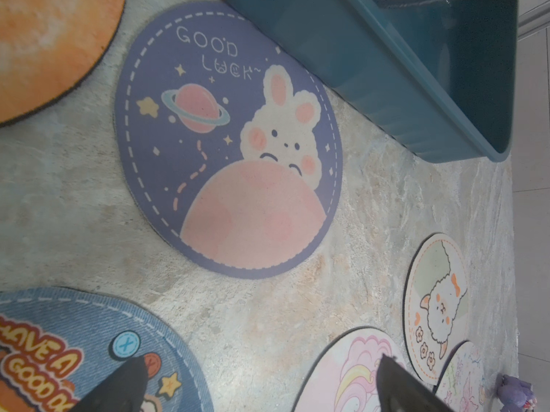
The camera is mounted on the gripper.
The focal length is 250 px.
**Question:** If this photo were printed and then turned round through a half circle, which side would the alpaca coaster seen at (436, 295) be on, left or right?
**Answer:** Left.

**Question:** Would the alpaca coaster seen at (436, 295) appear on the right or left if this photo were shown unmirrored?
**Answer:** Right.

